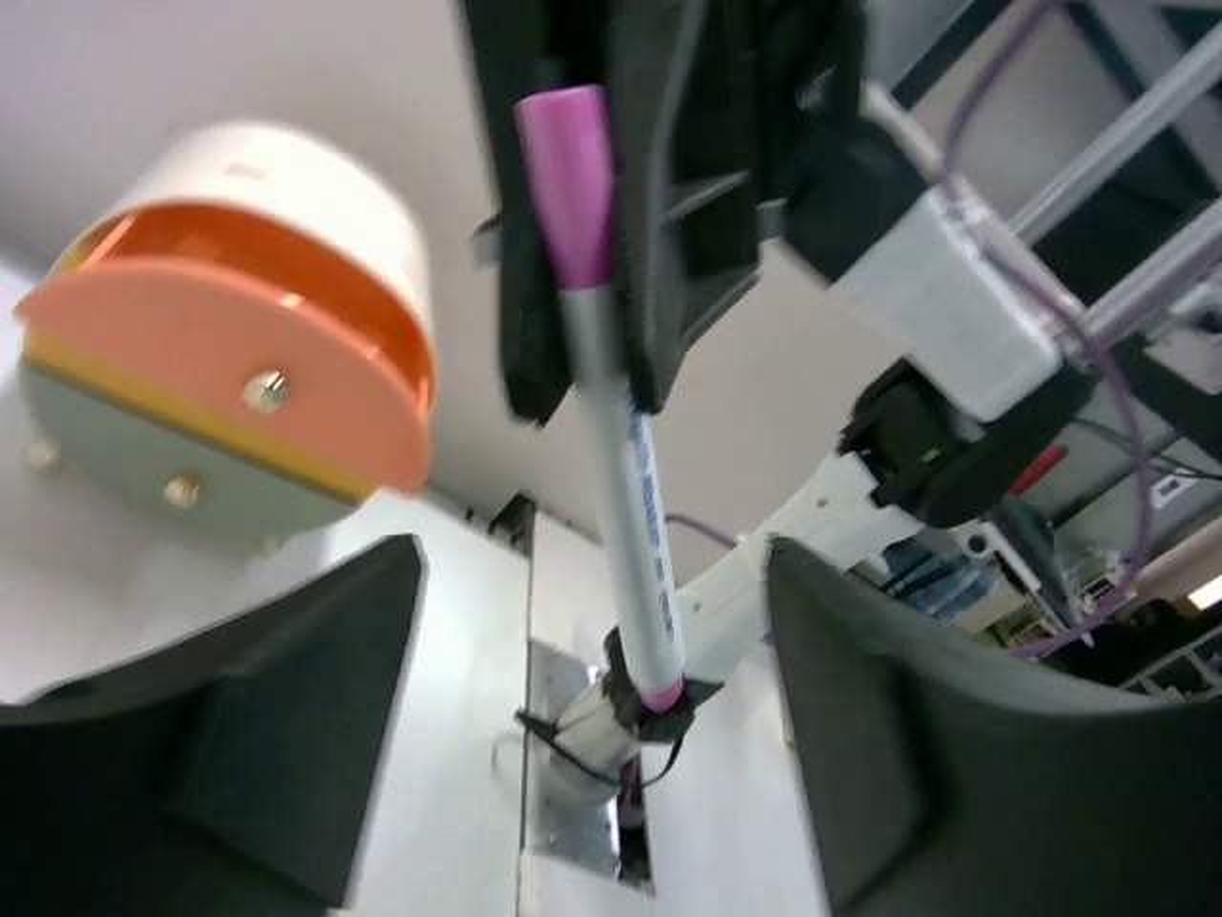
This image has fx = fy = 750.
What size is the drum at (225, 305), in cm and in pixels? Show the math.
True span ≈ 28.1 cm
Opposite edges: (225, 125), (225, 533)
Span in the image = 533 − 125 = 408 px
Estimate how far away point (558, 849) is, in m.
0.561
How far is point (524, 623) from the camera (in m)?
0.728
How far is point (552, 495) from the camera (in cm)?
88.3
